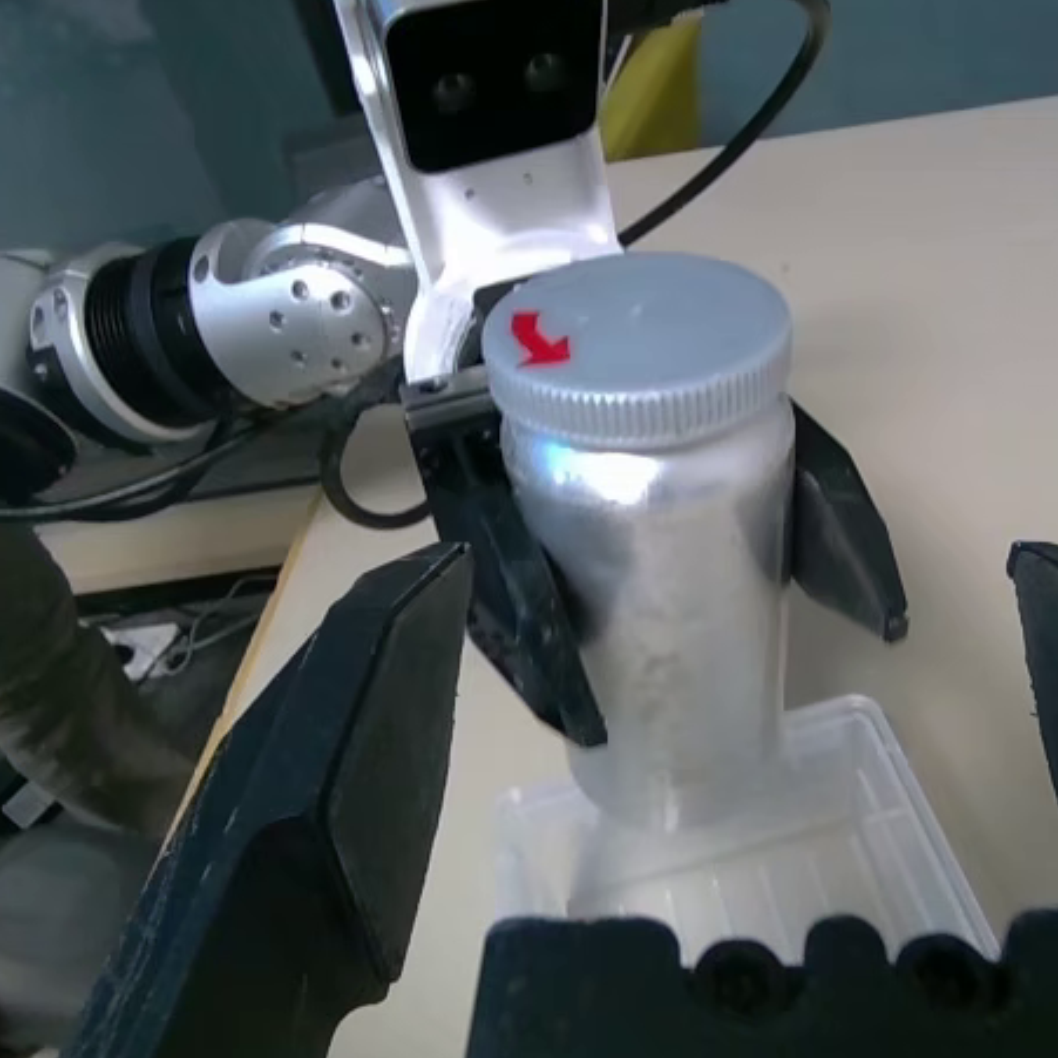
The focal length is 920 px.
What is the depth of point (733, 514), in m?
0.149
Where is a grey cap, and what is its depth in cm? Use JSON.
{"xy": [632, 348], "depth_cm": 14.0}
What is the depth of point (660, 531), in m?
0.148
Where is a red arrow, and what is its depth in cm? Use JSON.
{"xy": [545, 353], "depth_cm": 14.1}
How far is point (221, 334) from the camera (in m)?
0.262
